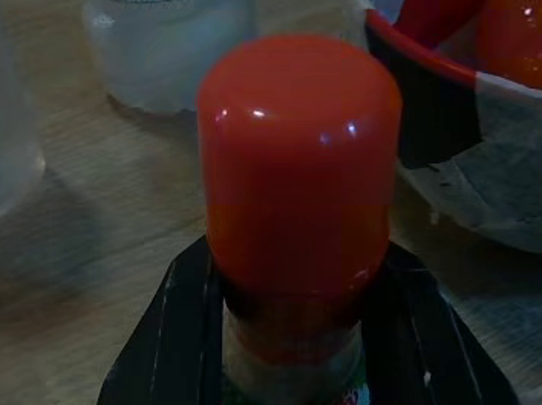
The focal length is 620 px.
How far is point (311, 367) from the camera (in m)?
0.098
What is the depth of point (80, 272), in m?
0.177
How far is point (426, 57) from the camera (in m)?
0.130
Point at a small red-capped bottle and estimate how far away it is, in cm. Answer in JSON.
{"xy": [299, 110], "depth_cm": 7.1}
